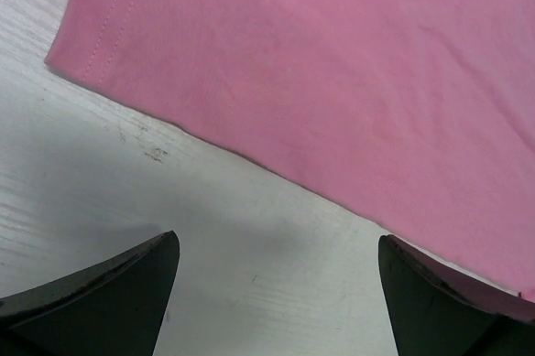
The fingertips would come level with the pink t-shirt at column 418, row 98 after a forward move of 11 cm.
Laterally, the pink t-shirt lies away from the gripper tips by 8 cm to the right.
